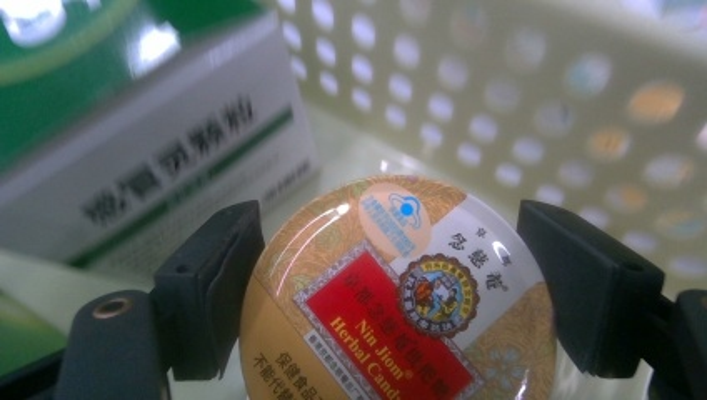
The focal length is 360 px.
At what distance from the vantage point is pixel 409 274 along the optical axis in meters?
0.070

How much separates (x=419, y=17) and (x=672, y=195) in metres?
0.082

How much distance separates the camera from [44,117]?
67mm

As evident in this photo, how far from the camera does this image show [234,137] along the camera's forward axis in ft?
0.317

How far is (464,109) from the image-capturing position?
11.3 centimetres

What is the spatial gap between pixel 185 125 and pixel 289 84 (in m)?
0.029

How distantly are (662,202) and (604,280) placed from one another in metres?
0.052

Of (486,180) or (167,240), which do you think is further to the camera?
(486,180)

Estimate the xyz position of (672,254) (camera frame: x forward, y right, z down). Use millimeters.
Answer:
(110, 97, 16)

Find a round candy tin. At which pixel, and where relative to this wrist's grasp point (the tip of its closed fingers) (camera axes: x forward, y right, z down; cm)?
[392,307], offset (-4.5, -0.2, 1.3)

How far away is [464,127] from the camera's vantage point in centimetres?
11.9

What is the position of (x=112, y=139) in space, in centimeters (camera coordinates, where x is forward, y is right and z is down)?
(7.2, -4.8, -1.2)

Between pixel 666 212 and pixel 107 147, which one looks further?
pixel 666 212

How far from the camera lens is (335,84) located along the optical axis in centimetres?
14.0

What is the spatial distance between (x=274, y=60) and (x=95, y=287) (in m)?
0.110

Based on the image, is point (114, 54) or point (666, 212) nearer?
point (114, 54)

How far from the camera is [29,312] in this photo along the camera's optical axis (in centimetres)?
12.9

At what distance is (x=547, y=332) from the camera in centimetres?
7.1
